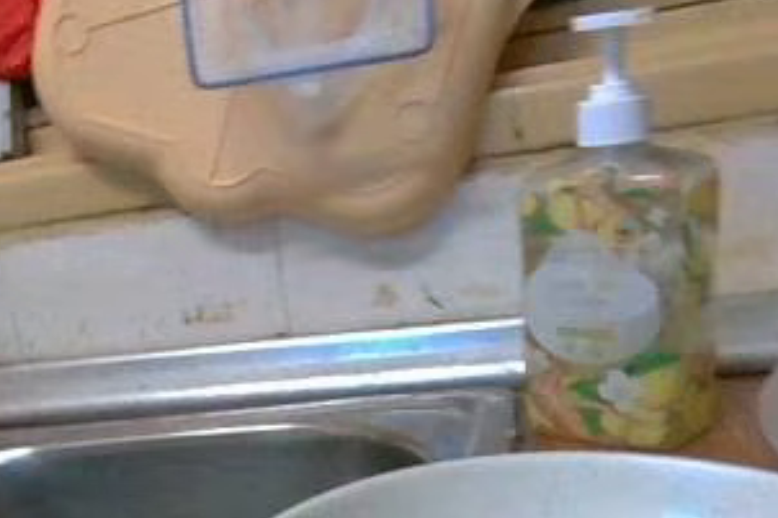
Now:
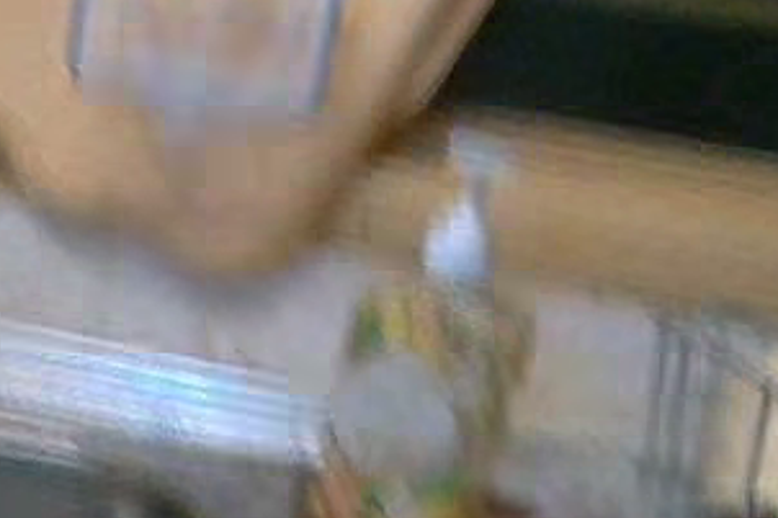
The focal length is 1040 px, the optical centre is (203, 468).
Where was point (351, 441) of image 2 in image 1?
[553, 341]
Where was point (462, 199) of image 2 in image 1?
[604, 75]
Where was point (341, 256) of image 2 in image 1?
[499, 176]
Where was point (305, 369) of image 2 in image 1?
[494, 295]
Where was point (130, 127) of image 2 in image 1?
[262, 116]
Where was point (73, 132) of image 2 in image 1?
[212, 139]
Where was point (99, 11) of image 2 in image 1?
[204, 17]
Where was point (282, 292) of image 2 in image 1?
[450, 226]
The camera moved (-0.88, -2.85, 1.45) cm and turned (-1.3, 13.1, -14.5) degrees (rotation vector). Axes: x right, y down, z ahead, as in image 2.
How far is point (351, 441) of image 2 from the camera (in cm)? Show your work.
Match in image 1: (553, 341)
Lens distortion: small
With the camera's turn undone = (553, 341) rotated by (1.3, -13.1, 14.5) degrees = (328, 382)
Shift in y = 382 - 441 = -59 px
Pixels from centre = 382 - 468 = -86 px
Depth = (focal length · move down - pixels from centre · move ahead) / shift = (1040 · (-2.85) - (-86) · 1.45) / (-59) = (-2964 - (-124.7)) / (-59) = -2839.3 / (-59) = 48.1 cm
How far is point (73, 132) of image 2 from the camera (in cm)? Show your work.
Match in image 1: (212, 139)
Lens distortion: small
With the camera's turn undone = (212, 139) rotated by (1.3, -13.1, 14.5) degrees = (61, 90)
Shift in y = 90 - 132 = -42 px
Pixels from centre = 90 - 468 = -378 px
Depth = (focal length · move down - pixels from centre · move ahead) / shift = (1040 · (-2.85) - (-378) · 1.45) / (-42) = (-2964 - (-548.1)) / (-42) = -2415.9 / (-42) = 57.5 cm
